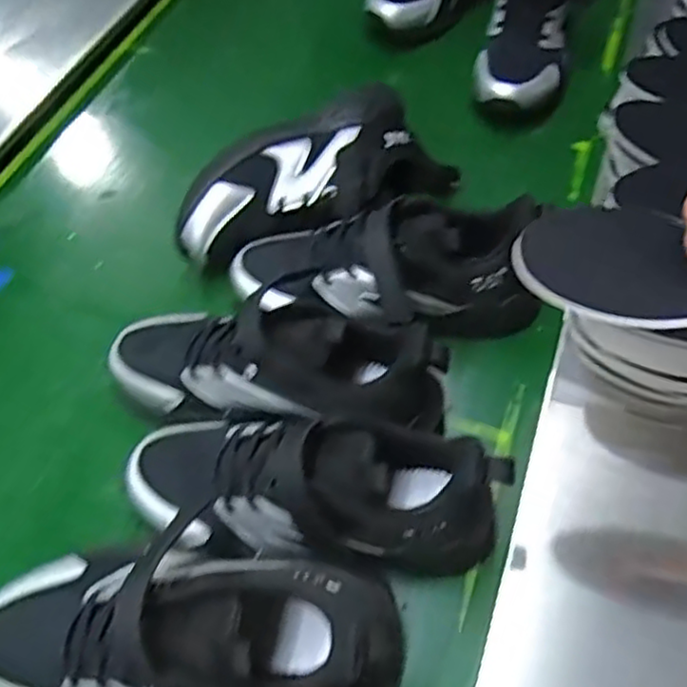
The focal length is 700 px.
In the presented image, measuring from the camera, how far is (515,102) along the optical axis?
668 millimetres

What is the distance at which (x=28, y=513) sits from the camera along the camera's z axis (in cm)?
53.2

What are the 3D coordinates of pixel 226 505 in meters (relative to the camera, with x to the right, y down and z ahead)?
(-0.074, 0.104, 0.461)

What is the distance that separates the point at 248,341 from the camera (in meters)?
0.481

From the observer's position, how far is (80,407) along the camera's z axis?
0.579 meters

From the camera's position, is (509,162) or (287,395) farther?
(509,162)

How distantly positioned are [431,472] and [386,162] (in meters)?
0.286

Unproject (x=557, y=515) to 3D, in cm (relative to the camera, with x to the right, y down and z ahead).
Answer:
(25.1, 20.1, 81.0)

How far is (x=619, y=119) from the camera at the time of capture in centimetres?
56.1

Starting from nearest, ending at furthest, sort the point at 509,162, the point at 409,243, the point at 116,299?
the point at 409,243, the point at 116,299, the point at 509,162

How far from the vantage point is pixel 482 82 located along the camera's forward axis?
2.199ft

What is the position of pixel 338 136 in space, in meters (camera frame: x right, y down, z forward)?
(-0.004, -0.179, 0.602)

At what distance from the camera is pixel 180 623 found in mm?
385

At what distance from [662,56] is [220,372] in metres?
0.481

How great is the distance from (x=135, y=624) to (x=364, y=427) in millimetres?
165

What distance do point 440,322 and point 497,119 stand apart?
262 mm

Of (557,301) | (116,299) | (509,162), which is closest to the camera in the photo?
(557,301)

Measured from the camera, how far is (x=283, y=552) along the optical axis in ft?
1.491

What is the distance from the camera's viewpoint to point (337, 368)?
0.551 m

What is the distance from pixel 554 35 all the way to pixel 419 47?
0.486ft

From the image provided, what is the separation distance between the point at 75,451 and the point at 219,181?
237 mm

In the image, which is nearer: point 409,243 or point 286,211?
point 409,243

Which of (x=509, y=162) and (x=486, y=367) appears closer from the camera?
(x=486, y=367)
